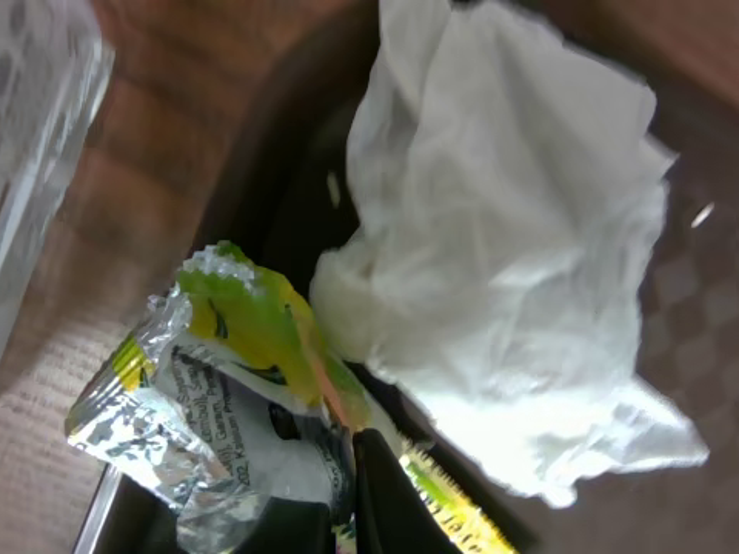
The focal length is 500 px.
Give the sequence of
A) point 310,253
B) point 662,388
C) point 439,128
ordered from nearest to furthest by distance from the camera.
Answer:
point 439,128, point 310,253, point 662,388

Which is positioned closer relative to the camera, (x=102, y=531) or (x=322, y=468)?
(x=322, y=468)

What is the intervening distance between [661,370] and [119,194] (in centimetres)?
15.1

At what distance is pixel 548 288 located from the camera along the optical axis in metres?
0.103

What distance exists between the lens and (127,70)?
106 millimetres

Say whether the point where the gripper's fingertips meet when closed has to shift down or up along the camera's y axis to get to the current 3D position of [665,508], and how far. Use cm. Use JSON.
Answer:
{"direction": "down", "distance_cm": 3.6}

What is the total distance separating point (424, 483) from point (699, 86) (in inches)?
4.99

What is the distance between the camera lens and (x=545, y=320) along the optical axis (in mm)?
105

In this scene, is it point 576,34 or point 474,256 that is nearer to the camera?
point 474,256

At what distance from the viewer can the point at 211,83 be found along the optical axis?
0.110 meters

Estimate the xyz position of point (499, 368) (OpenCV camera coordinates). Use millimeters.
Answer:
(27, 19, 105)

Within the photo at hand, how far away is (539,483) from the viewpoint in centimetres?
11.7

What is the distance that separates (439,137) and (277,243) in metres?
0.046

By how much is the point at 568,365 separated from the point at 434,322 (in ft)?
0.101

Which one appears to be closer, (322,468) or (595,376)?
(322,468)

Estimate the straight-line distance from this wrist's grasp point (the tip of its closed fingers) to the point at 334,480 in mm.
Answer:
18

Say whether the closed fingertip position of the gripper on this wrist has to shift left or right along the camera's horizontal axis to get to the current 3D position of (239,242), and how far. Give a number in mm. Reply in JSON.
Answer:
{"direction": "left", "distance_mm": 25}

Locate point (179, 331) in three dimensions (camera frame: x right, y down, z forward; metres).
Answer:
(-0.033, 0.009, 0.085)

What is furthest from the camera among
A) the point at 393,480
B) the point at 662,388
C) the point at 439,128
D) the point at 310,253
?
the point at 662,388

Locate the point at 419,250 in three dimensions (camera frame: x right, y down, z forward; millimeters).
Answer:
(10, -5, 100)

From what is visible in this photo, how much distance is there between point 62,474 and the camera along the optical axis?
0.117 m

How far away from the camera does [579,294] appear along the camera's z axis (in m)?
0.105

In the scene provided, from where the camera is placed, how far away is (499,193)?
0.098m

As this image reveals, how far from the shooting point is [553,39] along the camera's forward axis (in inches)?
3.93

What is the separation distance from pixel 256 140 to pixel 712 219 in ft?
0.407

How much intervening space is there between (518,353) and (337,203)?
0.174 feet

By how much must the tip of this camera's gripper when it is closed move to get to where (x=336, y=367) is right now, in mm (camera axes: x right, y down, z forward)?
(-1, -16, 7)
